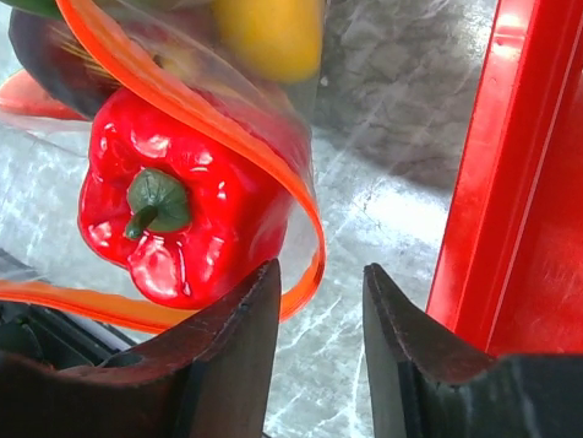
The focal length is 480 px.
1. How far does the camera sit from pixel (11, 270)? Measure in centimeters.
52.0
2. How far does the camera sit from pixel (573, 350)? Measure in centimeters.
22.5
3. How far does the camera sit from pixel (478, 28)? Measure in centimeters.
22.7
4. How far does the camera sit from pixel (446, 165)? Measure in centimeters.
24.8
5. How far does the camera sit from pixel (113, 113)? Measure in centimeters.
15.3
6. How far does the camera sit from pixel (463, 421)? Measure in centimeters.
4.5
